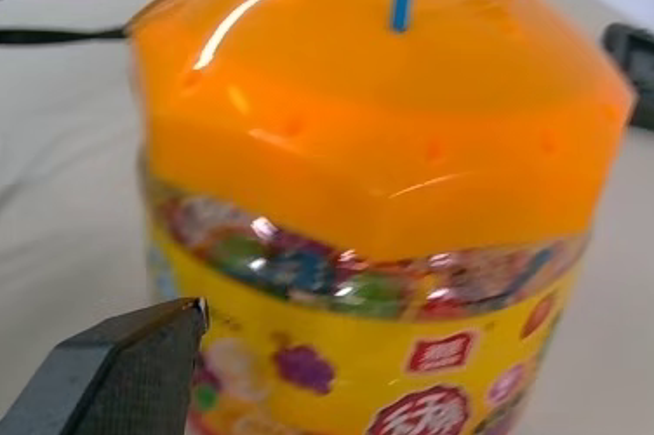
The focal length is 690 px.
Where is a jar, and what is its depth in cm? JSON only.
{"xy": [374, 249], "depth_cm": 14.6}
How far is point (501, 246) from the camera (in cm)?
15.2
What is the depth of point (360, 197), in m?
0.140
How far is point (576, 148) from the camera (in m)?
0.157
